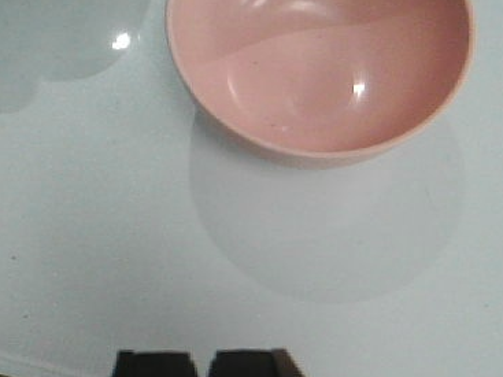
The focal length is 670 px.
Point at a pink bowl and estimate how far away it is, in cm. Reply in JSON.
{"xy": [321, 19], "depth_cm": 35.2}
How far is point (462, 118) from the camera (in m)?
0.349
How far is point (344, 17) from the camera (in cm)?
34.9
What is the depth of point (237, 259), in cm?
32.6
